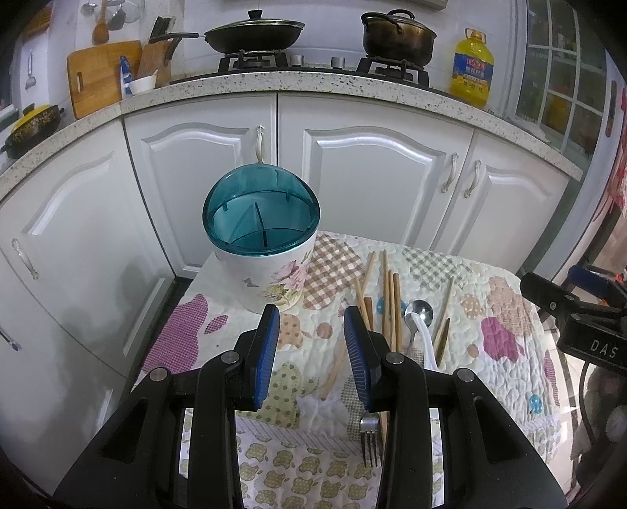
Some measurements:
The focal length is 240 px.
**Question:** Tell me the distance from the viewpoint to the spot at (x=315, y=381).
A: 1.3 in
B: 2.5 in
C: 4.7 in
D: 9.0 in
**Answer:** D: 9.0 in

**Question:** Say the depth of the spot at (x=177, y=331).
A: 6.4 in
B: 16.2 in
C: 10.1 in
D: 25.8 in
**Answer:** C: 10.1 in

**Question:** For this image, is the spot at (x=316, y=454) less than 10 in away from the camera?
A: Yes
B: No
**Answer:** A: Yes

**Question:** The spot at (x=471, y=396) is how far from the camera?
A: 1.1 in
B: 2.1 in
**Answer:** B: 2.1 in

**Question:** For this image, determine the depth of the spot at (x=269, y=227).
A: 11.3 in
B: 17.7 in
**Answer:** A: 11.3 in

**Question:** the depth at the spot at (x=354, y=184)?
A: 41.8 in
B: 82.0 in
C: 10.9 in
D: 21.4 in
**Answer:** D: 21.4 in

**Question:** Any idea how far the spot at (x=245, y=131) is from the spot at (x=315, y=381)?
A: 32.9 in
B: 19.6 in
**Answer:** B: 19.6 in

